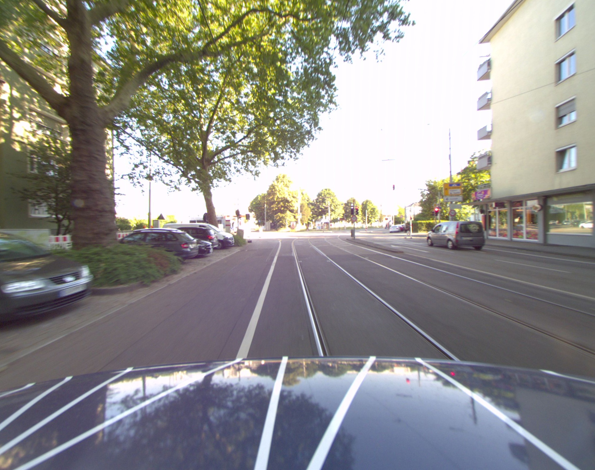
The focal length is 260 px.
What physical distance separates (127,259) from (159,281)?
119 cm

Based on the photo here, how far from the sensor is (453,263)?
12.3 m

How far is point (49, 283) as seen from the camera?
173 inches

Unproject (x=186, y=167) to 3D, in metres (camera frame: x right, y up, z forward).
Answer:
(-8.31, 5.01, 18.72)

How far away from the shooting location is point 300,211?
235 feet

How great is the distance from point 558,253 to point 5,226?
32024 millimetres

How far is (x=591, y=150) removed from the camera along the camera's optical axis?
1452cm

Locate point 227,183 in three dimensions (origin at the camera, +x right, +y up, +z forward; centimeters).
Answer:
(-767, 554, 2727)

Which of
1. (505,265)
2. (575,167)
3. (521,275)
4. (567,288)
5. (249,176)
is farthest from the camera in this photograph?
(249,176)

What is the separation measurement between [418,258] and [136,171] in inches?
778

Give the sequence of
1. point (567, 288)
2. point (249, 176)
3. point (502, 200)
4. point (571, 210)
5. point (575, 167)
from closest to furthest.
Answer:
point (567, 288), point (575, 167), point (571, 210), point (502, 200), point (249, 176)

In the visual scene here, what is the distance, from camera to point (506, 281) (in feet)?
27.8

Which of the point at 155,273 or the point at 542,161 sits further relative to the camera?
the point at 542,161

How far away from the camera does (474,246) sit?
1568 centimetres

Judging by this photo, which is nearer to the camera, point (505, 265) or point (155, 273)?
point (155, 273)

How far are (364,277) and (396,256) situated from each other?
5762 millimetres

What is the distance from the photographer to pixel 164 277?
804 centimetres

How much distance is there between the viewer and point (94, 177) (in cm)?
722

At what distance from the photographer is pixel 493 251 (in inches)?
712

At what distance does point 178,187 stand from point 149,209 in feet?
29.0

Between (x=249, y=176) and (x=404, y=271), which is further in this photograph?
(x=249, y=176)

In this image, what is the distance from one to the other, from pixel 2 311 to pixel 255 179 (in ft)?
86.5

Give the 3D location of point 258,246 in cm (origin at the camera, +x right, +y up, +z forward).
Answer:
(-332, -92, 2163)
